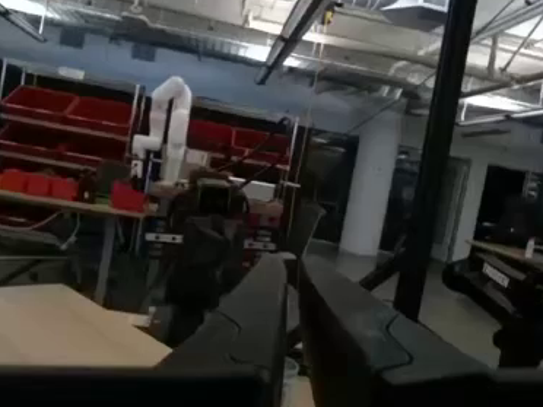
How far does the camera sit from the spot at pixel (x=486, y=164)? Looks like 410.7 cm.
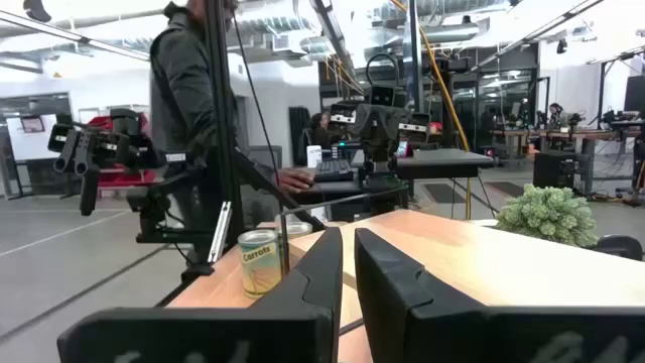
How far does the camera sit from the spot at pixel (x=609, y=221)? Looks like 330.7 cm.
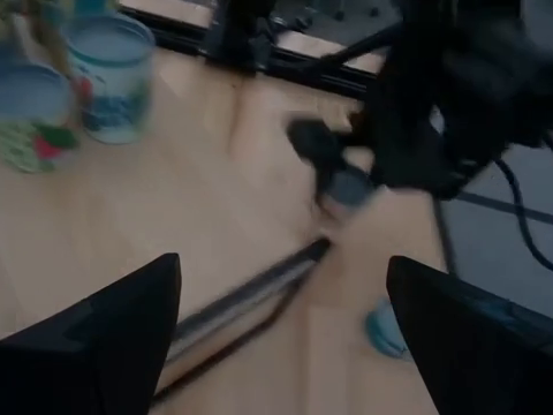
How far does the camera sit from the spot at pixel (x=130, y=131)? Looks like 31.7 cm.
